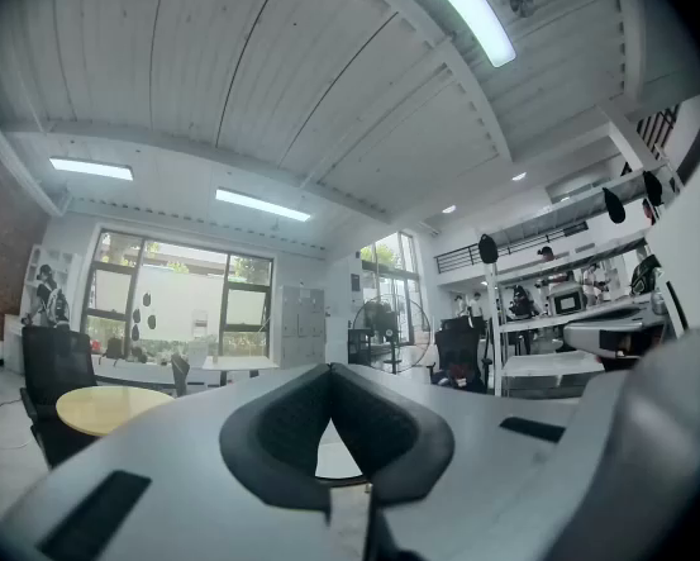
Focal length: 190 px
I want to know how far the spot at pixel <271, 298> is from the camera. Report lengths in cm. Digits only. 411.0
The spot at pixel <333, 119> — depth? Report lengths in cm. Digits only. 151.4
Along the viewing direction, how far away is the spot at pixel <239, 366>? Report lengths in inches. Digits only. 66.3
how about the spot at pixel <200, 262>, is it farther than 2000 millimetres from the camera Yes.
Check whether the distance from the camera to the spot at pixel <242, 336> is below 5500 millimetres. Yes.
